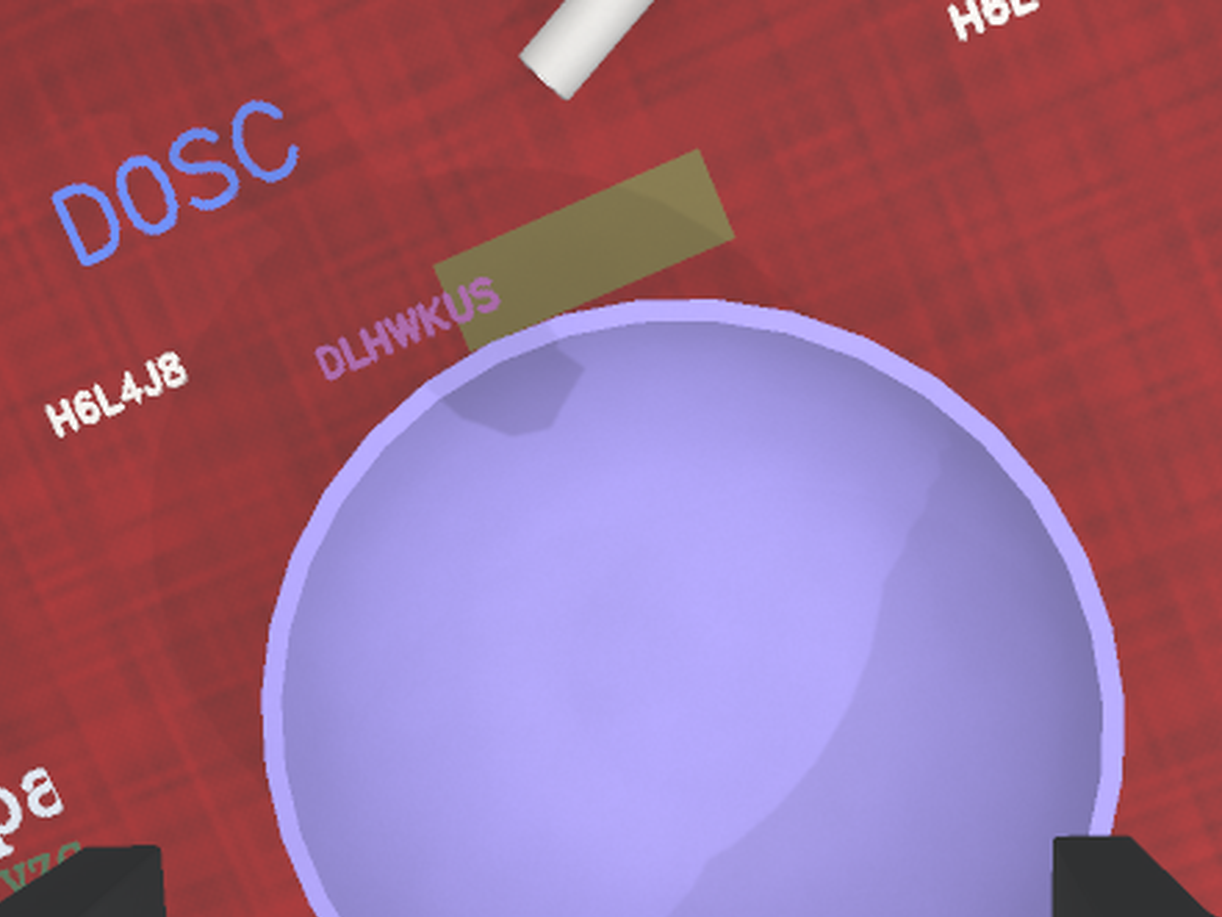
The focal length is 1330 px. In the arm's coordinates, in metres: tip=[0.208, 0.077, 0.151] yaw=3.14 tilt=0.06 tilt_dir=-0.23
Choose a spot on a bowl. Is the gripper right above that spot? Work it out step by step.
Bowl: pixel (688, 674)
Where the gripper would land: (706, 654)
Error right in the image ~ -0.004 m
Error up in the image ~ -0.004 m
Image right, in the arm's axes = (cos(yaw), sin(yaw)) = (cos(3.14), sin(3.14)) = (-1.000, 0.002)
Image up, in the arm's axes = (-sin(yaw), cos(yaw)) = (-0.002, -1.000)
Move = error right * image right + error up * image up = -0.004 * (-1.000, 0.002) + (-0.004) * (-0.002, -1.000) = (0.004, 0.004) m
New position = tip + move = (0.208, 0.077) + (0.004, 0.004) = (0.212, 0.081) m
Distance to move = sqrt(0.004**2 + 0.004**2) = 0.006 m
Lined up (within 0.02 m)? 0.006 < 0.02, so yes
